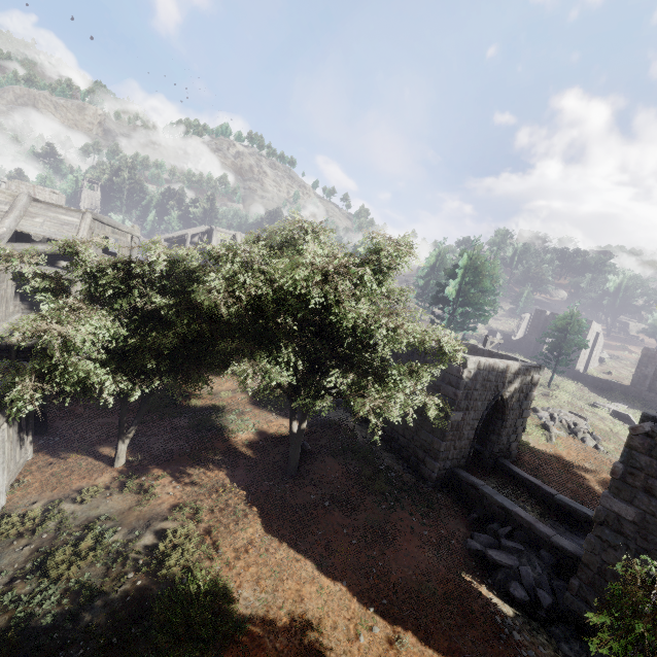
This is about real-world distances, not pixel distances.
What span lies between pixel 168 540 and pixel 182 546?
1.28 feet

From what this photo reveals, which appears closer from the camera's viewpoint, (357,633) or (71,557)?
(357,633)

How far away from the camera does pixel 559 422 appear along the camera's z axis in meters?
22.3

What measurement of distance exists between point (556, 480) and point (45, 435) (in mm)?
22410

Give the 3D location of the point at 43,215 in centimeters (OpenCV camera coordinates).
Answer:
(-1346, -532, 1557)

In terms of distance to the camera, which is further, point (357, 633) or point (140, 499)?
point (140, 499)

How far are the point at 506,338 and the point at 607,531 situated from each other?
44431mm

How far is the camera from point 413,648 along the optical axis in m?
7.01

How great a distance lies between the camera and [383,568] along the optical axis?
8544mm

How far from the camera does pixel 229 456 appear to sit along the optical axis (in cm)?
1202

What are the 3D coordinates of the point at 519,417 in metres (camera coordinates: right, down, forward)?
(8.81, 4.11, 15.19)

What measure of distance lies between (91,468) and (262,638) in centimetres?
839

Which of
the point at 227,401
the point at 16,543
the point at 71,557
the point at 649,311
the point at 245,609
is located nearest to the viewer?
the point at 245,609

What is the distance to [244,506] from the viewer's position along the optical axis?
961 cm

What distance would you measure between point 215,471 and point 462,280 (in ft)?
81.3

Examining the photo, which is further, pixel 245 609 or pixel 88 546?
pixel 88 546

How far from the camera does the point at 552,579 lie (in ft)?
31.2

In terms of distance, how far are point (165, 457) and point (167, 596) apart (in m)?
5.47

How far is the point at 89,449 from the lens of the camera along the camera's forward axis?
12356 mm

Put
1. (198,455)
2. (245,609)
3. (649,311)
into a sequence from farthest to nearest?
1. (649,311)
2. (198,455)
3. (245,609)

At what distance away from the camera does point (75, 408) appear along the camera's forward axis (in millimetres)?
15629

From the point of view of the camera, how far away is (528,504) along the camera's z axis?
12.9 meters

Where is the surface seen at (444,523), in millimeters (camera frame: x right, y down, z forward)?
(3860, 6510, 10982)
